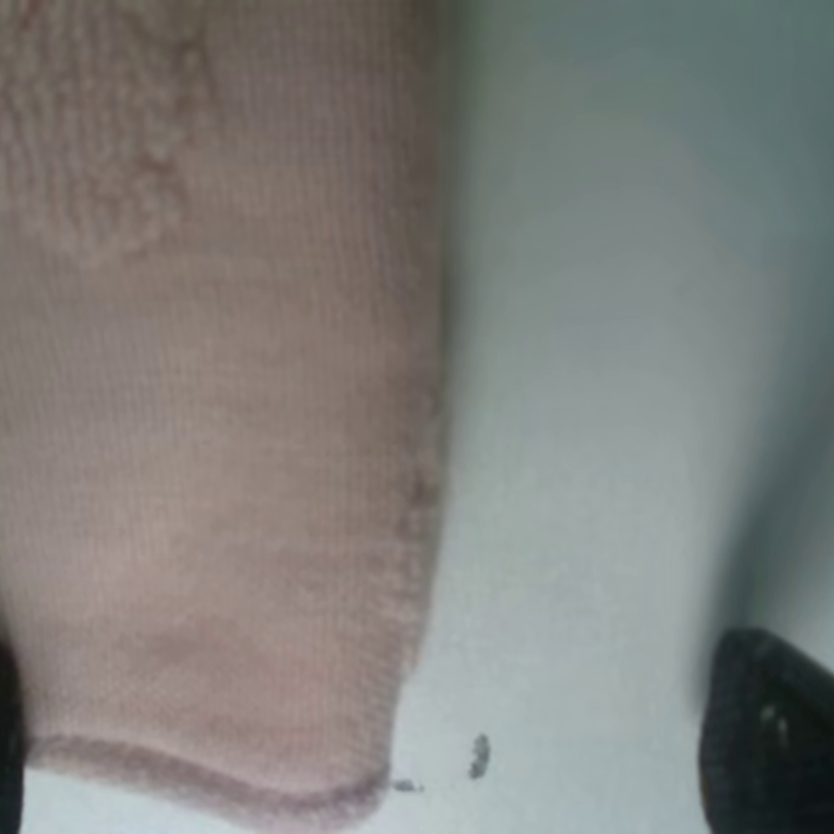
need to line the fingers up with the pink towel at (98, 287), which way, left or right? left
